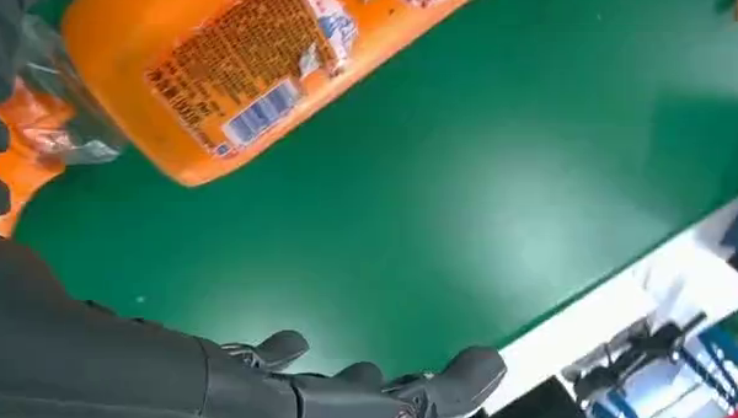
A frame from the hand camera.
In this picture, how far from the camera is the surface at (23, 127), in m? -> 0.202 meters.
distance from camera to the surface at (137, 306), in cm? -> 34.9 centimeters.
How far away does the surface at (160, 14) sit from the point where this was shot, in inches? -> 7.2 inches.
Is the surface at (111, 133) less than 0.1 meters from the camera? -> No.
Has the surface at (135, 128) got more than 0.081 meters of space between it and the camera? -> Yes.
